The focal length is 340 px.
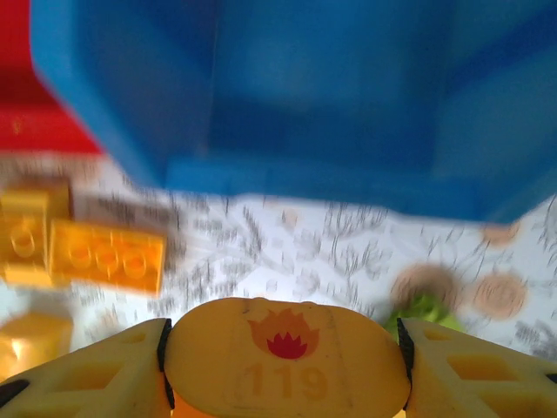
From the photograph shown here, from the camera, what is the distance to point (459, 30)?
167 millimetres

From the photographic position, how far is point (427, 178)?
0.451 feet

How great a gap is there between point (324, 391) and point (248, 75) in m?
0.163

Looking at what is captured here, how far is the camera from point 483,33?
0.142 m

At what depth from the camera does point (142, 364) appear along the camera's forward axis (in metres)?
0.070

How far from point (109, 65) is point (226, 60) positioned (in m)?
0.095

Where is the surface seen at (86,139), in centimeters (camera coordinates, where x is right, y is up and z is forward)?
(-9.3, 3.3, 16.1)

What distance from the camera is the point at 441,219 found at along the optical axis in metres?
0.136

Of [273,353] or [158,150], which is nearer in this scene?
[273,353]

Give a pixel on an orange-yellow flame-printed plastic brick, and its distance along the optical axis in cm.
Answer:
(286, 344), 8.0 cm

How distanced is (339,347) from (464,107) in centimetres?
12.7

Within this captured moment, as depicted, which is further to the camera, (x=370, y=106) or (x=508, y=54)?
(x=370, y=106)

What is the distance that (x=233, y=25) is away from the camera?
7.23 inches

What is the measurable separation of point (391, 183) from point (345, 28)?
97mm

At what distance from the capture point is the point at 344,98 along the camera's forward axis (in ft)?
0.603

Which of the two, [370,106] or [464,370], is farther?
[370,106]

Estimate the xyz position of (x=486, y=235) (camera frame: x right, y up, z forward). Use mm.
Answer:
(114, -15, 188)

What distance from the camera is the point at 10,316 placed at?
0.715 ft
